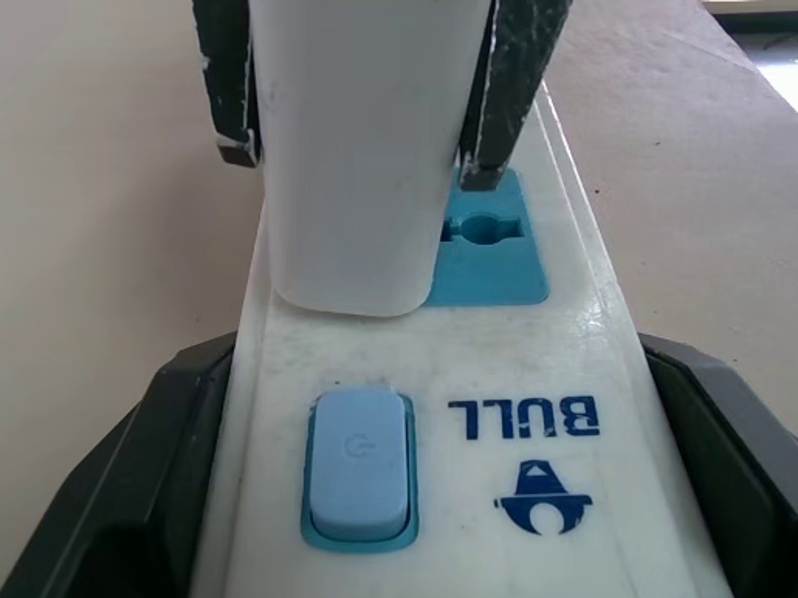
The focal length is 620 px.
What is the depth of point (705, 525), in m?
0.070
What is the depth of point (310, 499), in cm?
7.0
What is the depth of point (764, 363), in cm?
12.2
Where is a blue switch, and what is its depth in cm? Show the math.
Position in the image: (363, 463)
Edges: (357, 388), (357, 541)
Size in the image = 541 − 388 = 153 px
Physical size ≈ 1.9 cm
Distance from the camera = focal length × physical size / size in the image = 620 × 1.9 / 153 = 7.7 cm
